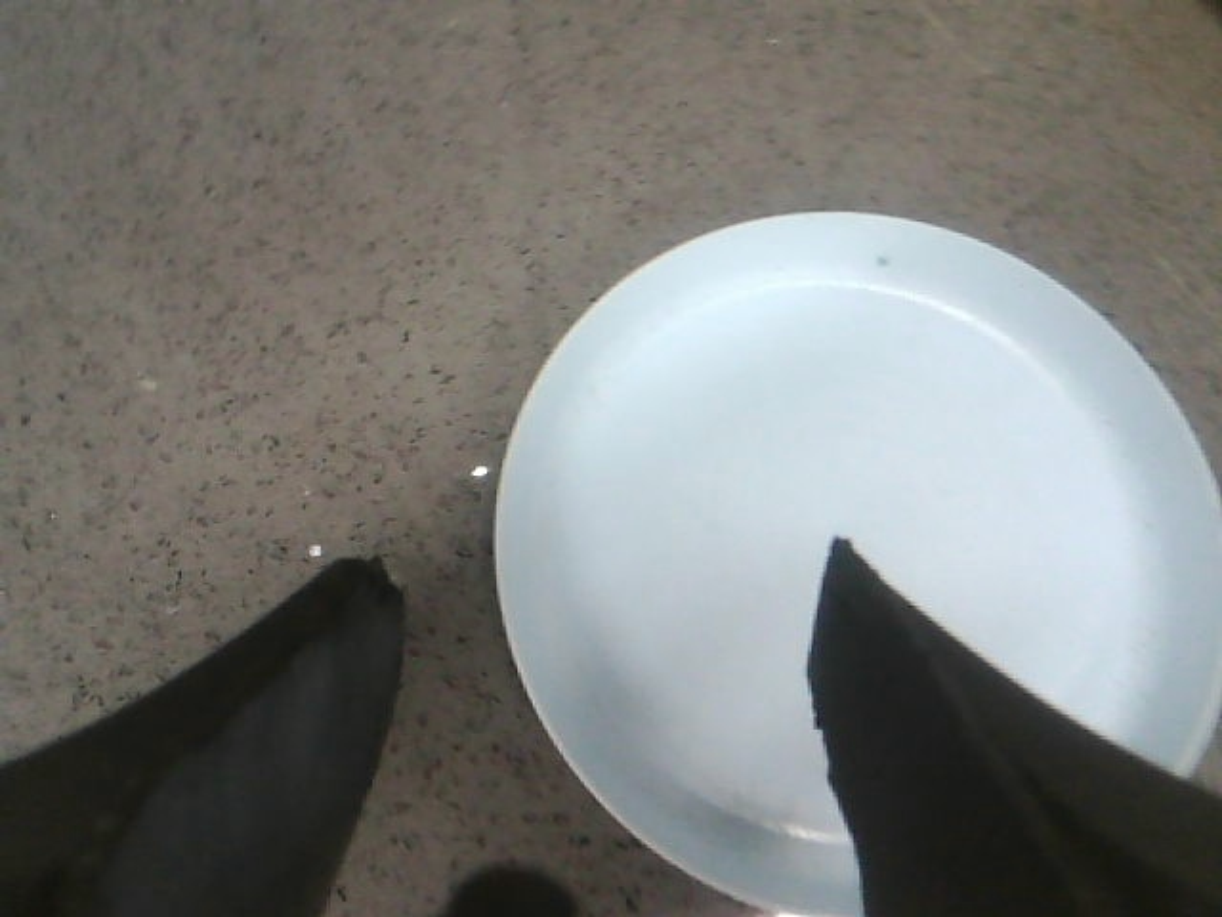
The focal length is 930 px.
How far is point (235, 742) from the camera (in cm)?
7.9
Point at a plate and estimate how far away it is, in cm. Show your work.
Location: (799, 381)
Opposite edges: (525, 684), (1174, 405)
Size in pixels = √((1174 − 525)² + (684 − 405)²) = 706 px
Actual size ≈ 18.4 cm
Depth = focal length × actual size / size in pixels = 930 × 18.4 / 706 = 24.2 cm
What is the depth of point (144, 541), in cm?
24.2
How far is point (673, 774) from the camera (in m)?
0.221
